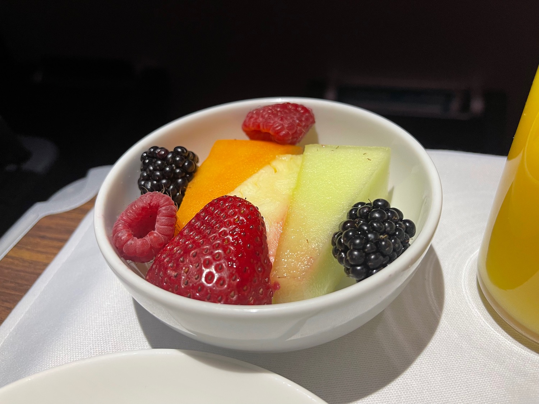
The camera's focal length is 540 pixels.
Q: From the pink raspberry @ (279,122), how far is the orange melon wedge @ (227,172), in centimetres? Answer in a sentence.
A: The pink raspberry @ (279,122) and the orange melon wedge @ (227,172) are 2.9 centimetres apart.
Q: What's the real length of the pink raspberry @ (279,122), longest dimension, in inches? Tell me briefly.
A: Lengthwise, the pink raspberry @ (279,122) comes in at around 1.2 inches.
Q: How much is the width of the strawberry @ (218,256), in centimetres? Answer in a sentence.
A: From the image, the width of the strawberry @ (218,256) is estimated at 3.9 centimetres.
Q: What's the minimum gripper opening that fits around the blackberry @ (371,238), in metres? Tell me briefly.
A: The true width of the blackberry @ (371,238) is 0.026 metres.
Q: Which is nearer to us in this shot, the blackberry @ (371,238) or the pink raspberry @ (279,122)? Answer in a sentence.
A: Of the pink raspberry @ (279,122) and the blackberry @ (371,238), the one nearer the lens is the blackberry.
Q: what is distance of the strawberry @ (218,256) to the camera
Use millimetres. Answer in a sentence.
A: From where the picture was taken, the strawberry @ (218,256) is about 169 millimetres away.
